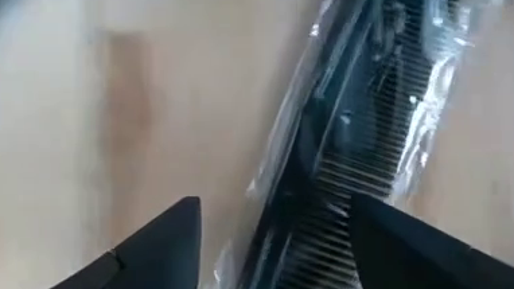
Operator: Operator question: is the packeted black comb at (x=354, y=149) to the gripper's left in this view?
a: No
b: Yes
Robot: a
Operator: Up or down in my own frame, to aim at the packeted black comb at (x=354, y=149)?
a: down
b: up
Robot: b
